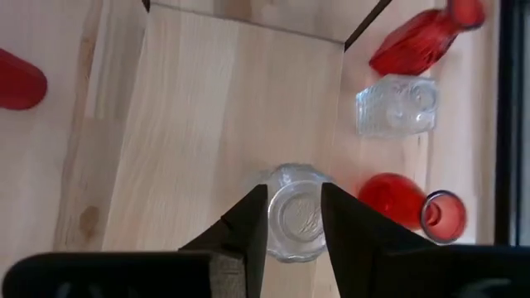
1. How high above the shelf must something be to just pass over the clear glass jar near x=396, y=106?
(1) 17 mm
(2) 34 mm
(2)
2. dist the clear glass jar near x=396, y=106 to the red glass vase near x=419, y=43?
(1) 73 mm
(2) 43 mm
(1)
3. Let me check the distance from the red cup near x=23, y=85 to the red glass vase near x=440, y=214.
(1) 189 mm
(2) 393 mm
(2)
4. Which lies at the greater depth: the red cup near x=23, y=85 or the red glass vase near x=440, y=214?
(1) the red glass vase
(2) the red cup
(2)
